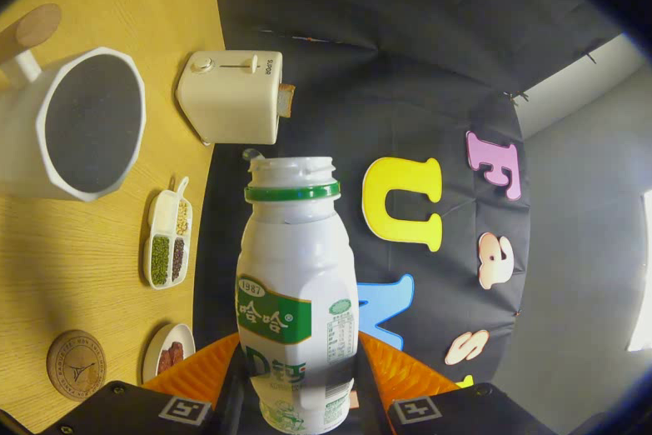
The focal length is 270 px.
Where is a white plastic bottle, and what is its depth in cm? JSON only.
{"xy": [296, 282], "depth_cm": 9.9}
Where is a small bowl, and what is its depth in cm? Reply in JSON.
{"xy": [174, 332], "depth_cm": 45.7}
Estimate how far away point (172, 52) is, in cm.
38.6
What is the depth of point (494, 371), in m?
0.876
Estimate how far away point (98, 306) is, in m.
0.256
